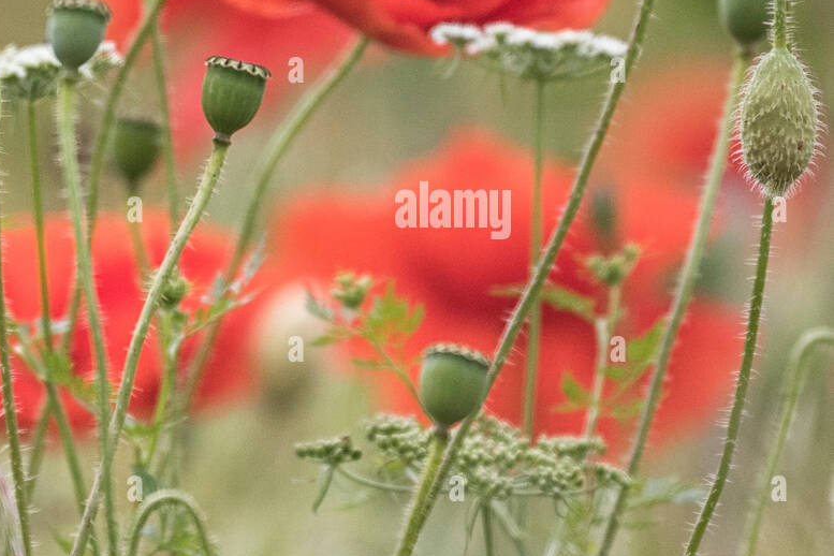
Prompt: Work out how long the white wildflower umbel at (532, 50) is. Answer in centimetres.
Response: 3

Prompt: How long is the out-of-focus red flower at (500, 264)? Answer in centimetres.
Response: 9

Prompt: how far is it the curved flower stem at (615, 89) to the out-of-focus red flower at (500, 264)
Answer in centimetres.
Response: 12

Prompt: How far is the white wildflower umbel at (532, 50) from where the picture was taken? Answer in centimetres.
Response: 48

